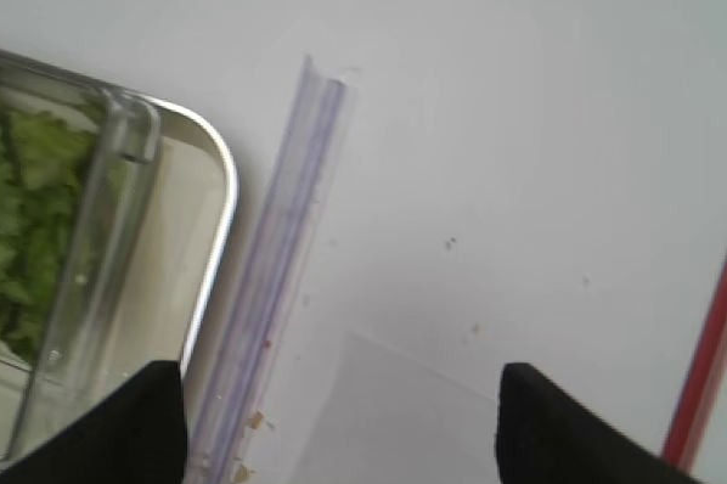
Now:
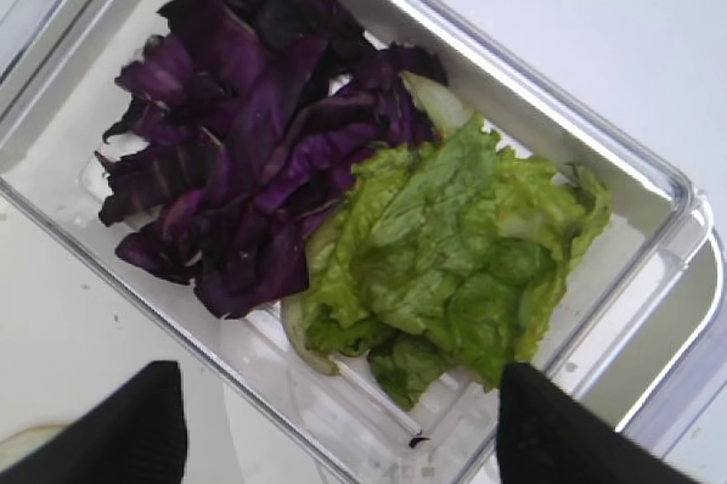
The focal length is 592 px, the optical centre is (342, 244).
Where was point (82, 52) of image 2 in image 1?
out of view
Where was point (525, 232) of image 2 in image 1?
[49, 179]
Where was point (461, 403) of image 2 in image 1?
[104, 344]
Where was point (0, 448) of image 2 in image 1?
out of view
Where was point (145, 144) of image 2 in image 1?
out of view
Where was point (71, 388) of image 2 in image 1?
out of view
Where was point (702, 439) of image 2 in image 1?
[308, 297]
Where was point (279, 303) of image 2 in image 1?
out of view
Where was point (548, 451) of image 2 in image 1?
on the gripper
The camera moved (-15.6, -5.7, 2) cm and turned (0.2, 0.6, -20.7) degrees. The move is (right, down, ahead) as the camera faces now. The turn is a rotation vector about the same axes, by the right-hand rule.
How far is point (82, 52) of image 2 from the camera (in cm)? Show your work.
In image 1: out of view, so can't triangulate
Estimated depth: about 24.5 cm
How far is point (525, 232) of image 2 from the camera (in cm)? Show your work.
In image 1: (49, 179)
Lens distortion: small
With the camera's turn undone = (49, 179) rotated by (-0.2, -0.6, 20.7) degrees = (83, 80)
Parallax in x = 83 - 525 = -442 px
Pixels from centre = 83 - 342 = -259 px
Depth = (focal length * move right - pixels from centre * move ahead) / parallax = (592 * (-15.6) - (-259) * 2) / (-442) = (-9235.2 - (-518)) / (-442) = -8717.2 / (-442) = 19.7 cm
